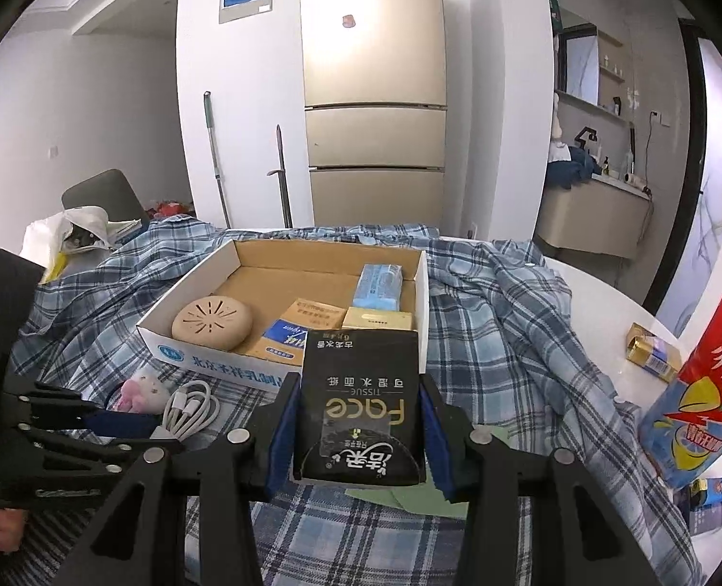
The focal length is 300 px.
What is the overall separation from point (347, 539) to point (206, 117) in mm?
1903

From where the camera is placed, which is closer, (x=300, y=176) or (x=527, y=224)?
(x=527, y=224)

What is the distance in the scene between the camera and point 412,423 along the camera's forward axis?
97 millimetres

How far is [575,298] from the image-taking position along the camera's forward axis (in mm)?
313

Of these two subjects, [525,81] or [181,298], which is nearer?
[181,298]

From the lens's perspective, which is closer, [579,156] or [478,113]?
[579,156]

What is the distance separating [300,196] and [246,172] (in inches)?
14.33

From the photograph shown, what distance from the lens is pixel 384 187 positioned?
108.4 centimetres

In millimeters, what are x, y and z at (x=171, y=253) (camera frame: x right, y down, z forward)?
(-294, -64, 389)

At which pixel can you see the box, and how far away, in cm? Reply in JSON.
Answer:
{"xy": [278, 272], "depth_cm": 35.0}

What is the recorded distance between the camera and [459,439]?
3.01 inches

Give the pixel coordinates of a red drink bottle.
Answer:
(692,397)

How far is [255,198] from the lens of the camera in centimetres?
163.6

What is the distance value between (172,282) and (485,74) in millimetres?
1483

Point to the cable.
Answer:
(191, 407)

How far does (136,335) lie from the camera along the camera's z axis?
24.6 centimetres

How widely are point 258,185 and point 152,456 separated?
5.783 ft

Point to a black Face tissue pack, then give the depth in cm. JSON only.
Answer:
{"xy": [359, 407], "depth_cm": 9.9}

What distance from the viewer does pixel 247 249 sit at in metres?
0.352

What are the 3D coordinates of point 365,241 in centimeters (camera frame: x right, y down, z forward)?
(0.7, -7.1, 40.6)

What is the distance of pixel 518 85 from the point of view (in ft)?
2.757
